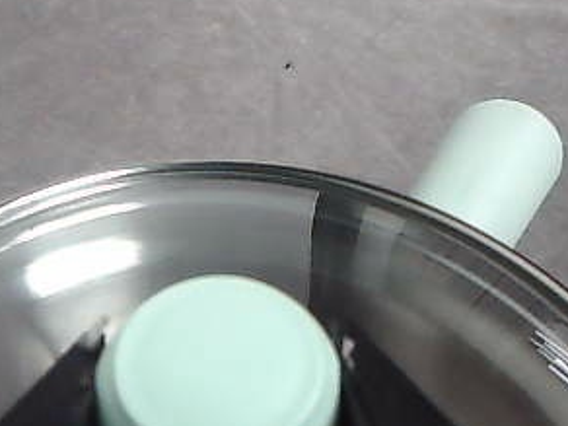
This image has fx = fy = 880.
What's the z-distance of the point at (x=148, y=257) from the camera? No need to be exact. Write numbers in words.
Nineteen centimetres
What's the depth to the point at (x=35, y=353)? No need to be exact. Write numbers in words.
Eighteen centimetres
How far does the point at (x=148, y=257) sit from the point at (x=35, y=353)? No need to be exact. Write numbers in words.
Three centimetres
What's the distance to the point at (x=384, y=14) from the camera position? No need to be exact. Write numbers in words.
Forty-nine centimetres
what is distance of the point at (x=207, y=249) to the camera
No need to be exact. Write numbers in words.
Nineteen centimetres
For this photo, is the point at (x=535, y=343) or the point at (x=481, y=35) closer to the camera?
The point at (x=535, y=343)
